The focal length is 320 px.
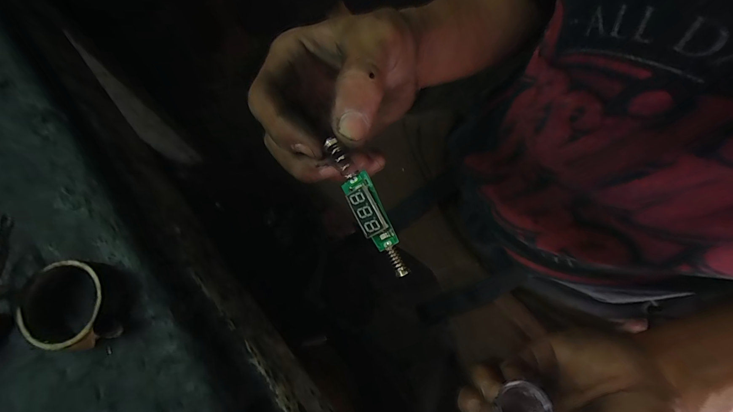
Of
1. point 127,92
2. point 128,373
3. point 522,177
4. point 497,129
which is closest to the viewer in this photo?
point 128,373

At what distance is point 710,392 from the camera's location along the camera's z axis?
199mm

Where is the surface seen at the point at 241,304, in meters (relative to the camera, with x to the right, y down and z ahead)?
(-0.090, 0.071, 0.230)

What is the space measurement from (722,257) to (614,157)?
0.08 meters

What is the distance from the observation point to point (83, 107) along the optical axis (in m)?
0.25

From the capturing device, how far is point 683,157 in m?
0.18

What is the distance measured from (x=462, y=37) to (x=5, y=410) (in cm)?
37.4

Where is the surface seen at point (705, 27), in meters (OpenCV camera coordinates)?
(0.160, -0.084, 0.150)

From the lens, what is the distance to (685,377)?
20.2 centimetres

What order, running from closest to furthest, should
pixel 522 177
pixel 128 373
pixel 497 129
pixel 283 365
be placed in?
pixel 128 373 < pixel 283 365 < pixel 522 177 < pixel 497 129

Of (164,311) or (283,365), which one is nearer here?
(164,311)

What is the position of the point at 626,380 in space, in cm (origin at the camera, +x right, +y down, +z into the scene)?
(16.7, 11.2, 20.5)

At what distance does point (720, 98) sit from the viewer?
0.16 meters

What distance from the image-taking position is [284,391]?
19.6cm

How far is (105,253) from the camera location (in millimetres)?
184

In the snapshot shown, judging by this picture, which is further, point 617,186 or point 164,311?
point 617,186

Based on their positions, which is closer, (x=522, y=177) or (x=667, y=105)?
(x=667, y=105)

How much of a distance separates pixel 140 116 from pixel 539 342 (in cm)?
59.2

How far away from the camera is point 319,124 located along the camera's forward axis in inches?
8.32

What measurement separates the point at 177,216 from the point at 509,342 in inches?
16.31

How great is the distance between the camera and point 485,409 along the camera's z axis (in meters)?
0.20

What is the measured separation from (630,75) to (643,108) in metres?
0.02

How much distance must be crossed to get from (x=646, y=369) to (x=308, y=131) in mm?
256
